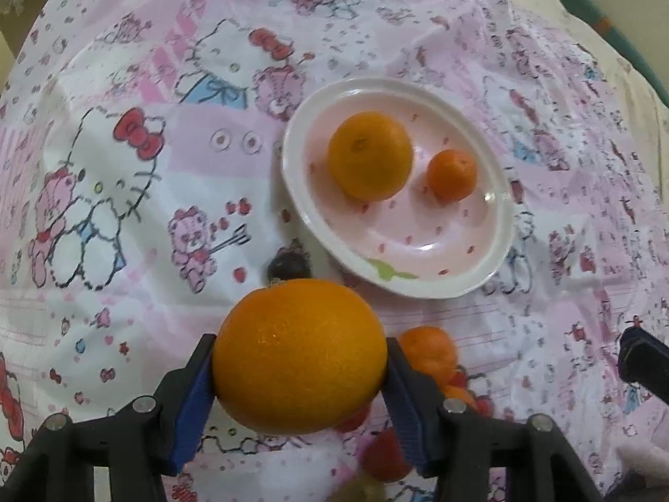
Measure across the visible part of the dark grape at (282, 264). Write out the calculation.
Actual size ≈ 2.6 cm
Opposite edges: (267, 267), (308, 261)
Size in the image = √((308 - 267)² + (267 - 261)²) = 41 px
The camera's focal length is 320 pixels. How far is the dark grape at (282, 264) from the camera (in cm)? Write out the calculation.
Distance from the camera = focal length · actual size / size in the image = 320 · 2.6 / 41 = 20.3 cm
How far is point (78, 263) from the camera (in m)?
0.161
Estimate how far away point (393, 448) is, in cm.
16.4
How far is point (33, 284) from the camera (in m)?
0.156
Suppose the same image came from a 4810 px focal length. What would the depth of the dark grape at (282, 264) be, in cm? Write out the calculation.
Distance from the camera = focal length · actual size / size in the image = 4810 · 2.6 / 41 = 305.0 cm
